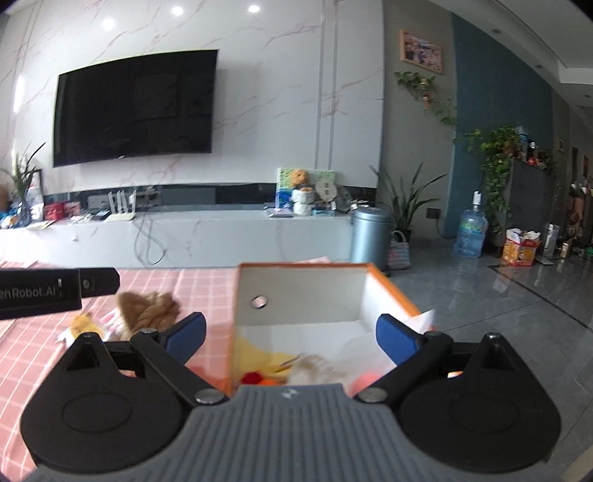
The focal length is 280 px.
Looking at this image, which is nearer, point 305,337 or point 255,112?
point 305,337

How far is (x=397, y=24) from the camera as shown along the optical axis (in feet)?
5.09

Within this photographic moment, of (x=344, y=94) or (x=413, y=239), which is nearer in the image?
(x=344, y=94)

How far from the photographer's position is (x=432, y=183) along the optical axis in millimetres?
2059

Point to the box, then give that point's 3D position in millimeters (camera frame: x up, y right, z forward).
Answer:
[389, 285], at (-48, 134, 366)

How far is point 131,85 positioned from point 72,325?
166.5 centimetres

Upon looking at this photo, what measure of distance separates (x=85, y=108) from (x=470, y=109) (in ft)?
9.98

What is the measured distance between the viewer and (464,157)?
2.01m

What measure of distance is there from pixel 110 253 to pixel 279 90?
4.948ft

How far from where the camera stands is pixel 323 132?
69.28 inches

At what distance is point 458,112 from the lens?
1873 millimetres

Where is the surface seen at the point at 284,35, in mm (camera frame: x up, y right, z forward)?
(1461, -57, 1465)

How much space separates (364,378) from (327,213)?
5.127 feet

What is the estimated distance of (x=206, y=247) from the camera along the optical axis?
1605mm

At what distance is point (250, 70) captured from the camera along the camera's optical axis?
1521 mm

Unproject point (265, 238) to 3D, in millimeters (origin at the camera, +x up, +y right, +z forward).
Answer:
(71, -161, 1660)

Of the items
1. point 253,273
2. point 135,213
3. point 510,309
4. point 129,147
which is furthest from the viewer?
point 135,213

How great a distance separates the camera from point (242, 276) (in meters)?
0.41
